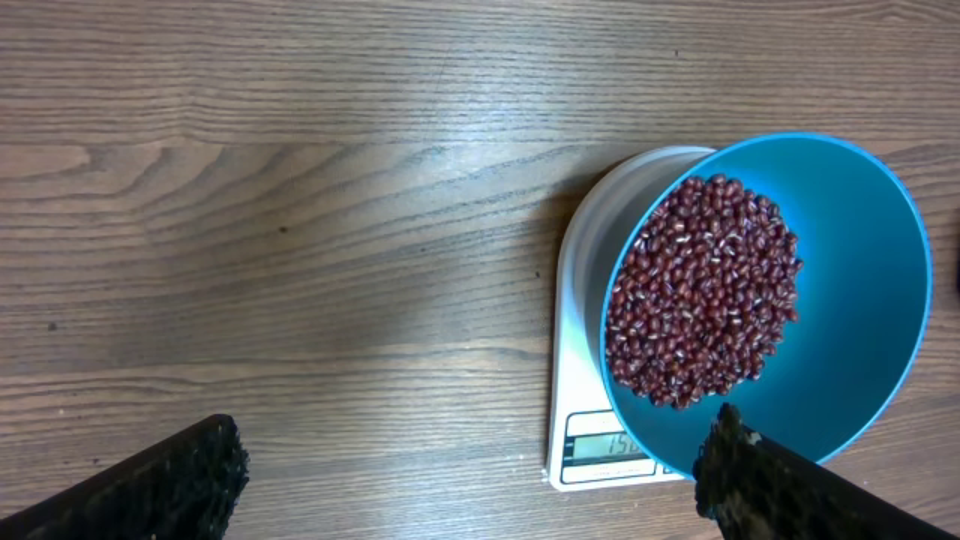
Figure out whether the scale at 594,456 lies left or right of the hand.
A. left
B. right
B.
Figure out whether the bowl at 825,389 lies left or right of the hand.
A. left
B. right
B.
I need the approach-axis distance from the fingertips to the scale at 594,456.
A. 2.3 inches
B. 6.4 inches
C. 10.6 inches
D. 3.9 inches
B.
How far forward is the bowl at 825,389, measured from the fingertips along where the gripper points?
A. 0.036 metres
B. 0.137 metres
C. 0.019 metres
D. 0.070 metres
B.
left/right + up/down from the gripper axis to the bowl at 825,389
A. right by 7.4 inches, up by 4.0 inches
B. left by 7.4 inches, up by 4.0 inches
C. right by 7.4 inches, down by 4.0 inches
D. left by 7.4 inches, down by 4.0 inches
C.
